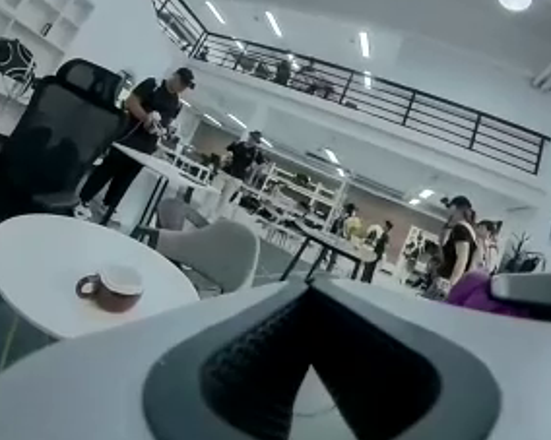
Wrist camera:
- Tell me the distance from the viewpoint to the spot at pixel (x=59, y=119). (Unit: m)
- 1.20 metres
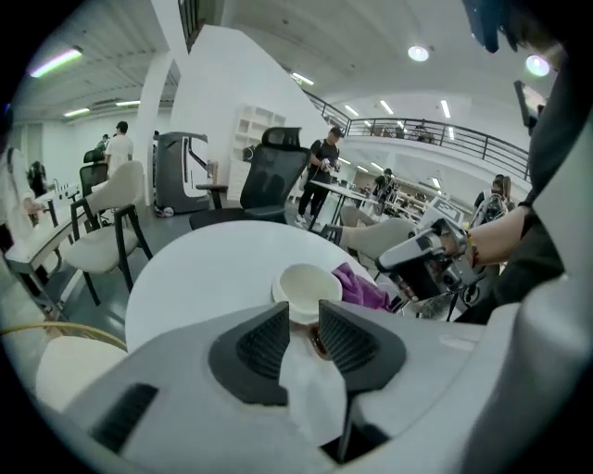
- Tell me the distance from the viewpoint to the spot at pixel (x=352, y=125). (Unit: m)
- 4.59 metres
